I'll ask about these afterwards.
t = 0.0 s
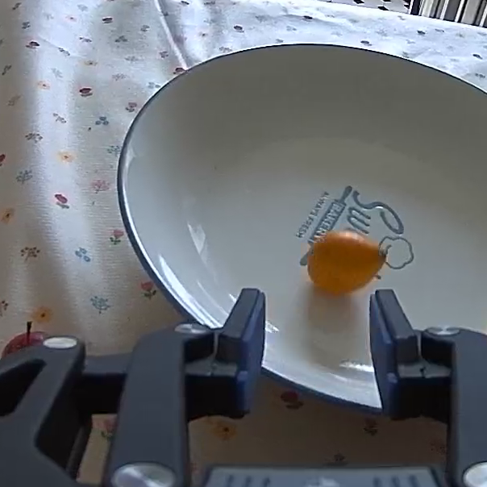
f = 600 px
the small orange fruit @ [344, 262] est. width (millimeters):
27
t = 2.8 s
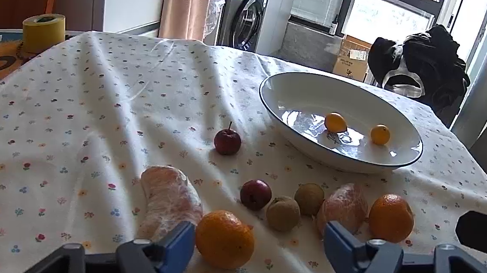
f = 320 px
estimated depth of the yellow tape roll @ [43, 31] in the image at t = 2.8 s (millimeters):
402
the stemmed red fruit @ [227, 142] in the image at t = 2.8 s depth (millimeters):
301
